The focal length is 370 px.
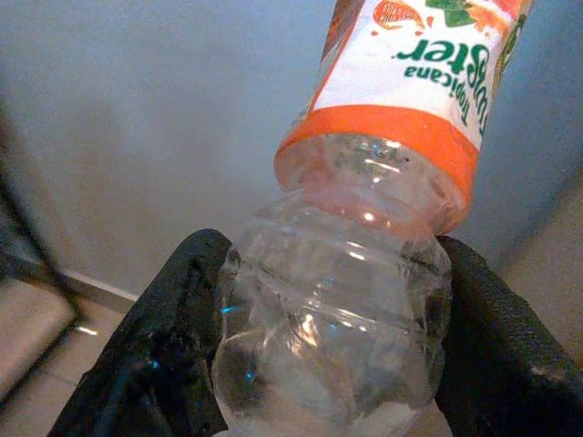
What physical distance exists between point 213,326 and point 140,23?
1.441ft

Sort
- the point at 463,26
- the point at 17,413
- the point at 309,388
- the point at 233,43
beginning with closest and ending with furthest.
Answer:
the point at 309,388, the point at 463,26, the point at 233,43, the point at 17,413

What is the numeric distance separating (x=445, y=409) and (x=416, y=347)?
0.017 m

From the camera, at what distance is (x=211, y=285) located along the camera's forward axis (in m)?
0.076

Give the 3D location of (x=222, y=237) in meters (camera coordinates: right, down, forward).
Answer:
(-0.016, 0.005, 0.090)

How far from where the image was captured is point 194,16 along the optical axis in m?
0.383

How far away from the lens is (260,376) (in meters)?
0.068

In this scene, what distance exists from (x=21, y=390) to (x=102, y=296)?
0.238m

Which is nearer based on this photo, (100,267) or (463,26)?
(463,26)

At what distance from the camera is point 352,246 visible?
0.232ft

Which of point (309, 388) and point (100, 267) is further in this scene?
point (100, 267)

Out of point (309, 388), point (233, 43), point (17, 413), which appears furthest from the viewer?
point (17, 413)

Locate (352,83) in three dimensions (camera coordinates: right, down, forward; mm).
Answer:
(15, -32, 88)

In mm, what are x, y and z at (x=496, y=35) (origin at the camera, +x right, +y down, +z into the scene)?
(52, -46, 94)

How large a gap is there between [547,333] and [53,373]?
1.003 metres

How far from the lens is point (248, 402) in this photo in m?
0.070

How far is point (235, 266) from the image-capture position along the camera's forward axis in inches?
3.03

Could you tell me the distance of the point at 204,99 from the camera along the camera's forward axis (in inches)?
17.48

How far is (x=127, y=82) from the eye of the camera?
470 millimetres

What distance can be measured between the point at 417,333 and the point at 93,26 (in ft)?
1.671

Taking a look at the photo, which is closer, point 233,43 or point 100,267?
point 233,43

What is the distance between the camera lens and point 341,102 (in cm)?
8.5

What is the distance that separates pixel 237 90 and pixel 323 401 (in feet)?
1.311
